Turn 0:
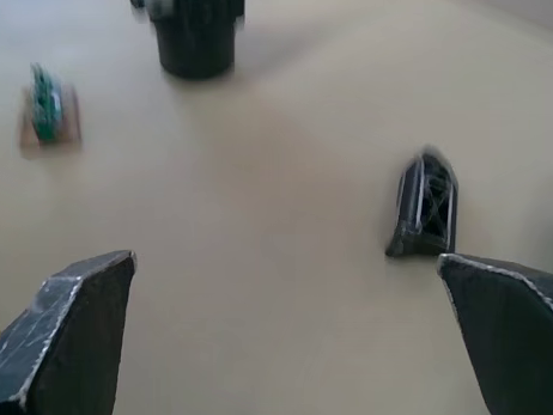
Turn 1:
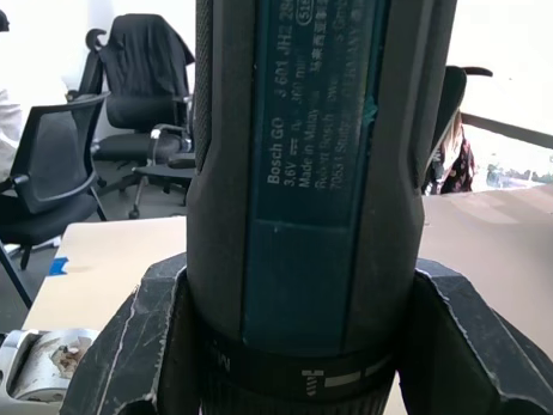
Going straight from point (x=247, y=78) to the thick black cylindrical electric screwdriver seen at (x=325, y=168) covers 0.6 in.
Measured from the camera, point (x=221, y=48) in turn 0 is 11.3 in away.
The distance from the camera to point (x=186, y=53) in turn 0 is 11.1 in.
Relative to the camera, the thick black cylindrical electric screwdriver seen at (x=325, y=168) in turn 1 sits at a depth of 2.4 in.
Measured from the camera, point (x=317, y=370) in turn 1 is 2.8 in away.
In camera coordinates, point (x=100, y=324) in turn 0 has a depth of 3.1 in.
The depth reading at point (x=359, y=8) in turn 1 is 2.2 in.
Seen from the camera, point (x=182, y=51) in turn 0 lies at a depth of 11.0 in.
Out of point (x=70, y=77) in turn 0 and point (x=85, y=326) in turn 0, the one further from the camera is point (x=70, y=77) in turn 0.
